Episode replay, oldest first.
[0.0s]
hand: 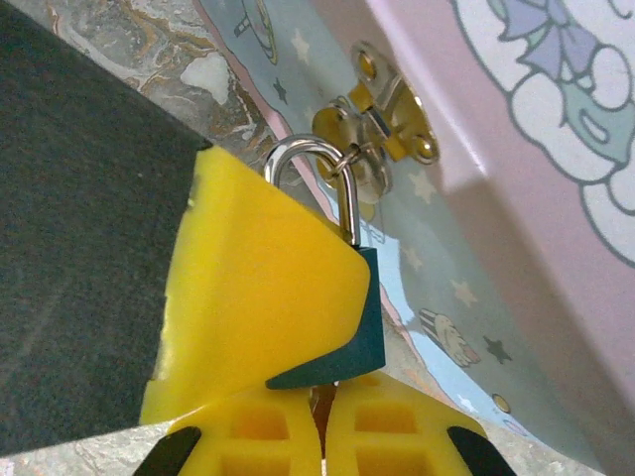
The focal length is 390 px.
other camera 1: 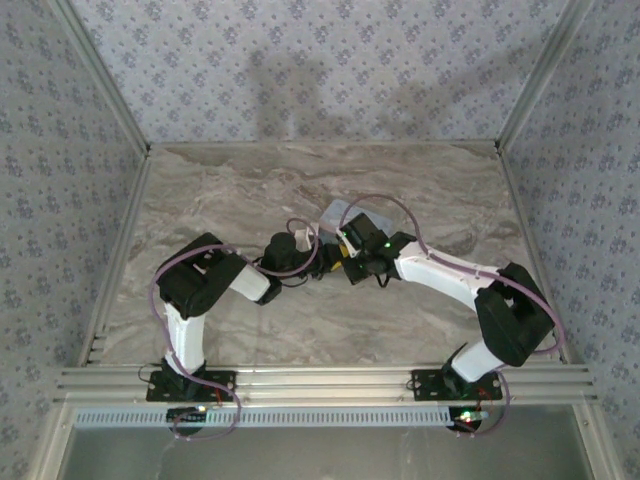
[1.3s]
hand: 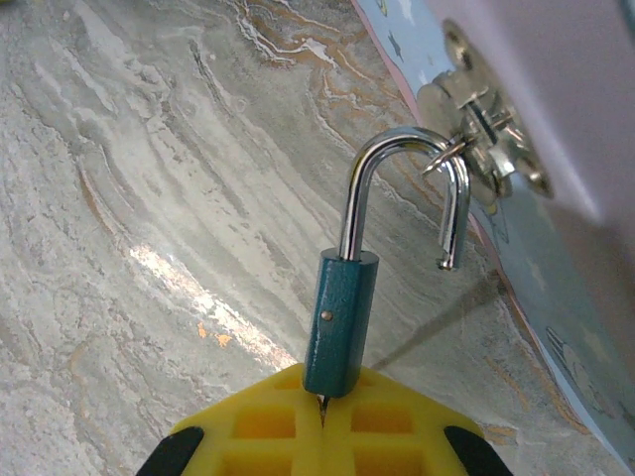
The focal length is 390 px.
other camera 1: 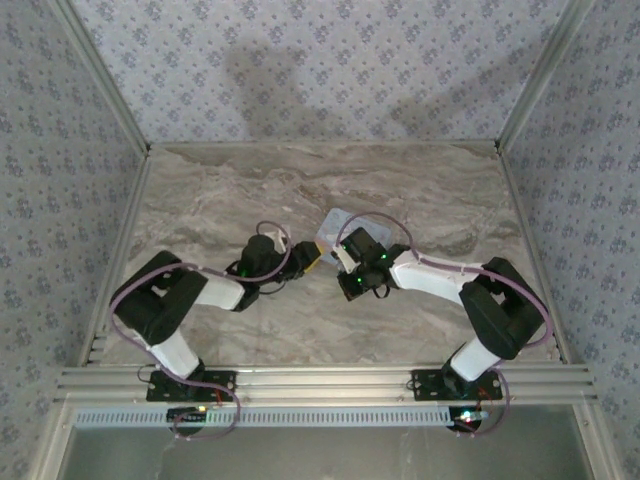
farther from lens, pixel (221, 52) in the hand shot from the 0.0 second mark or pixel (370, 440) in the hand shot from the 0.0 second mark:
pixel (221, 52) in the hand shot from the 0.0 second mark
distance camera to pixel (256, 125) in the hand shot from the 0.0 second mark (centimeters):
15.8
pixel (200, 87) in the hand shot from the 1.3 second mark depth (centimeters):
11.7
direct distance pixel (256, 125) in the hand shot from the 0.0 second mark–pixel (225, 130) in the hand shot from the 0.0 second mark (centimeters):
1.3
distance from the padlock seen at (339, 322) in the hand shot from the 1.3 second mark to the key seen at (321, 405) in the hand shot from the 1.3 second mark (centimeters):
1.7
